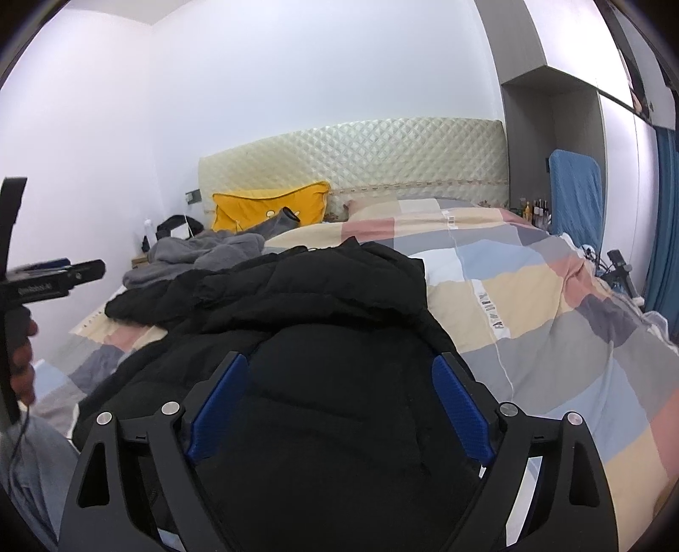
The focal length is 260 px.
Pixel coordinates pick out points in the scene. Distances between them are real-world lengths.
Input: How far is the point at (367,457) to the point at (526,388)? A rough figure will do.
Output: 215 mm
Input: Between the point at (331,201) and the point at (156,167), what's the distance? A rough figure will do.
Output: 1351 mm
Input: How much farther from the camera is the point at (183,117) than the point at (311,303)? A rough figure will do.
Output: 865 mm
